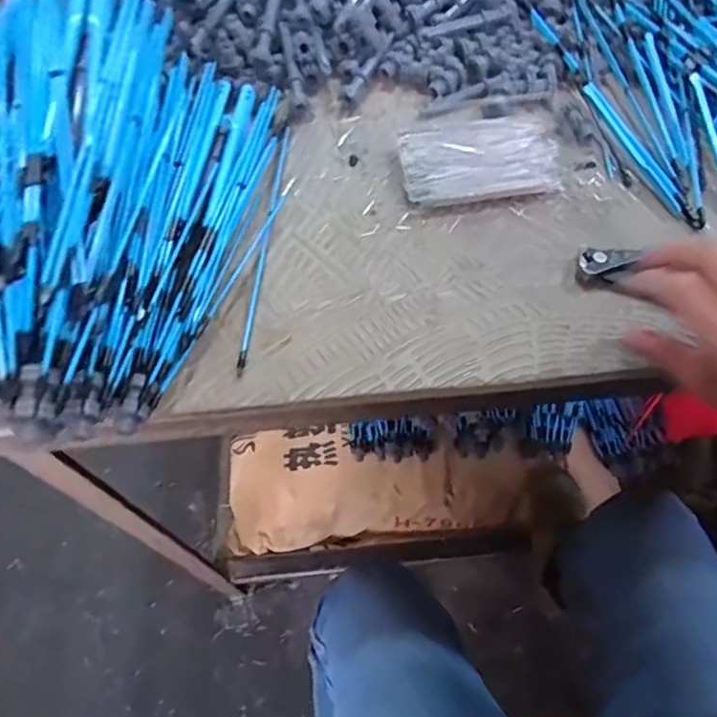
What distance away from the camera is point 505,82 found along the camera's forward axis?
0.533m

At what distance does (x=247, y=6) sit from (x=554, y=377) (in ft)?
1.449

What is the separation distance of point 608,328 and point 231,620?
860 millimetres

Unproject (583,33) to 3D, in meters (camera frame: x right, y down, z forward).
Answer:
(0.208, -0.299, 0.558)

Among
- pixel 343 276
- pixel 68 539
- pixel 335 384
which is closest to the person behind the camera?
pixel 335 384

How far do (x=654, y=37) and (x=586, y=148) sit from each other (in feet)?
0.413

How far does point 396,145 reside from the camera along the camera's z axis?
0.514m

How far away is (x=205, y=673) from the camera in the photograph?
100.3 cm

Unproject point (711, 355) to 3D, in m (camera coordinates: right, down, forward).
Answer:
(0.204, -0.002, 0.338)

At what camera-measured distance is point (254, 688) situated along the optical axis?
0.980 m

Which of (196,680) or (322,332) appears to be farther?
(196,680)

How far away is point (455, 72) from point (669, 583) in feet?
1.636

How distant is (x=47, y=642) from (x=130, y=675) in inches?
6.39

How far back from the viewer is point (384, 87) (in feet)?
1.869

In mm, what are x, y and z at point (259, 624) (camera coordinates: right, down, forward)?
(-169, 457, 1018)

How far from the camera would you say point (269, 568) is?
0.969m

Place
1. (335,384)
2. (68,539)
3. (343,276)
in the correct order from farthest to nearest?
(68,539)
(343,276)
(335,384)

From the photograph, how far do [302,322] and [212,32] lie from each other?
31.3cm

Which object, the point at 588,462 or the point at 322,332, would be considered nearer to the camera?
the point at 322,332

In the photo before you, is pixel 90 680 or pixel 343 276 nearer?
pixel 343 276

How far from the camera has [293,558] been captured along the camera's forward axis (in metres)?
0.978

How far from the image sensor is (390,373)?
416mm

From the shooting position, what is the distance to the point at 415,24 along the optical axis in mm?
576
